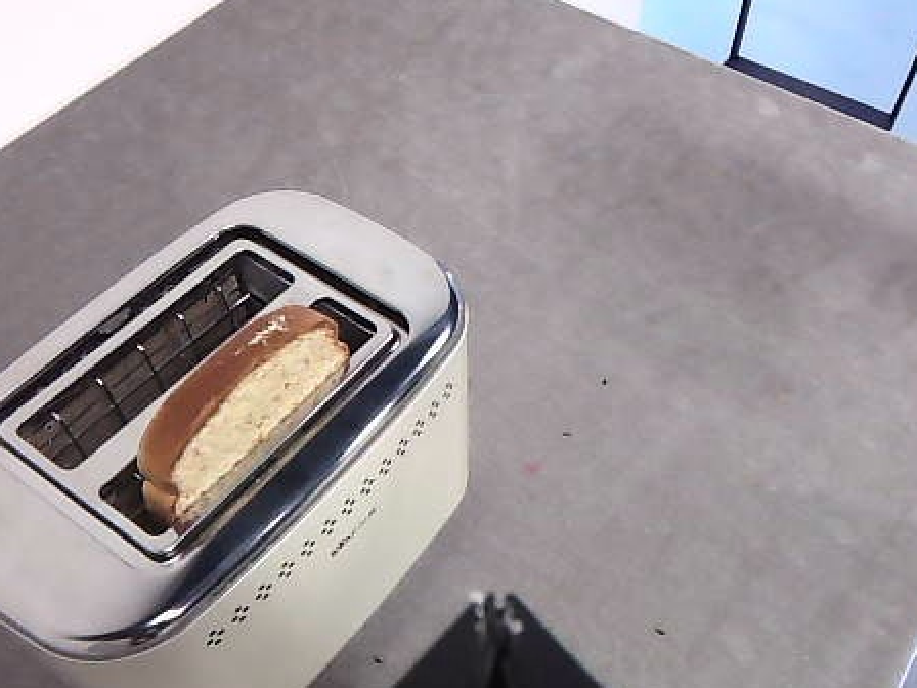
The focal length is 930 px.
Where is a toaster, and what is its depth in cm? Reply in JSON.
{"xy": [191, 631], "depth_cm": 37.6}
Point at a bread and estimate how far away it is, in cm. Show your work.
Location: (283, 361)
Edge pixels: (143, 495), (326, 316)
Span in the image = sqrt((326 - 143)^2 + (495 - 316)^2) = 256 px
Real span: about 10.6 cm
Depth = focal length * real span / span in the image = 930 * 10.6 / 256 = 38.5 cm
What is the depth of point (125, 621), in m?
0.362
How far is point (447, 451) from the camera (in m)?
0.512
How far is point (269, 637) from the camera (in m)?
0.436
